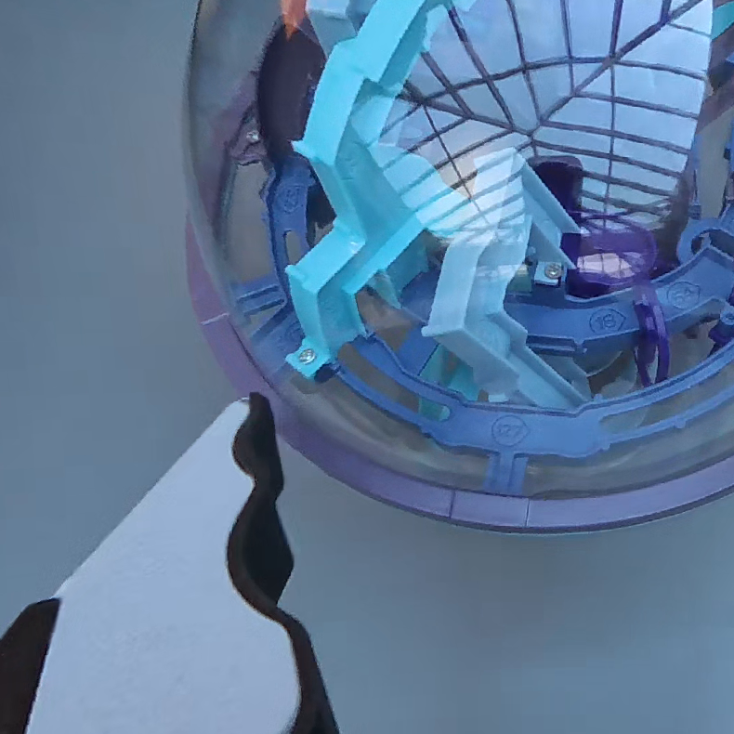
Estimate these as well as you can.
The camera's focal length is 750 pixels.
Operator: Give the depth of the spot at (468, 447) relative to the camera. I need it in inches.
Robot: It's 5.3 in away.
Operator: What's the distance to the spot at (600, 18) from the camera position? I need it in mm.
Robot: 131 mm, roughly.
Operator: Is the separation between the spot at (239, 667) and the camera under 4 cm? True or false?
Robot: False.
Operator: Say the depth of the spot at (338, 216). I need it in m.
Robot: I'd estimate 0.142 m.
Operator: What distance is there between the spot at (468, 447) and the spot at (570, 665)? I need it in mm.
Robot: Roughly 106 mm.
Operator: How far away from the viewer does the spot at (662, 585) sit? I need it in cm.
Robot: Roughly 20.6 cm from the viewpoint.
